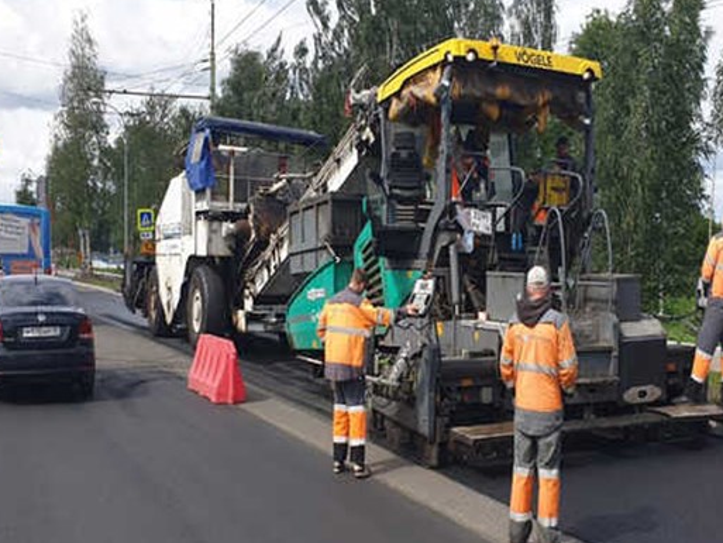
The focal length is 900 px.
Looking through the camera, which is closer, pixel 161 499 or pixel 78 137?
pixel 161 499

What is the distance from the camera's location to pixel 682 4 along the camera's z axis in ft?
54.3

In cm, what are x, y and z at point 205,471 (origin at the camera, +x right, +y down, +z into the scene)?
(-128, 164, 745)

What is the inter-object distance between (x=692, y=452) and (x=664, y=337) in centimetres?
116

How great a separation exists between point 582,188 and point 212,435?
14.2 feet

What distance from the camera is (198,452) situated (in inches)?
321

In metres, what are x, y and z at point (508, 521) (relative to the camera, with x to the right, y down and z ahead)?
(0.97, 1.65, 5.92)

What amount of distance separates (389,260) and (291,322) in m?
3.21

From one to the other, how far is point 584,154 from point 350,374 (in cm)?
321

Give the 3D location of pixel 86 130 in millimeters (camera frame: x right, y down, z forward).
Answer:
(-15792, -8116, 52593)

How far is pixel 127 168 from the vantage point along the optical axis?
133ft

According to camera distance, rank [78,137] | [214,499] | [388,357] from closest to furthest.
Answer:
[214,499]
[388,357]
[78,137]

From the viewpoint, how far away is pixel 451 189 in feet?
26.4

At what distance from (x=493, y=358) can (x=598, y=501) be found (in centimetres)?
147

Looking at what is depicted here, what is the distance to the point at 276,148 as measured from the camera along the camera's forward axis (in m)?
16.2

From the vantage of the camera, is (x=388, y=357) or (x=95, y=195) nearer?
(x=388, y=357)

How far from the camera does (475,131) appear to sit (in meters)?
8.51

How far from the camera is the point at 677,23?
16515 mm

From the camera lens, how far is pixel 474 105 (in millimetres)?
8062

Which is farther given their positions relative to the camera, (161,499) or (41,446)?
(41,446)

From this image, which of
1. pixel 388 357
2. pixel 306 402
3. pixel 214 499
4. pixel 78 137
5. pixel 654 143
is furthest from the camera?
pixel 78 137

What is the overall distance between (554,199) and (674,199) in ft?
29.7

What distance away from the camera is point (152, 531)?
593 cm
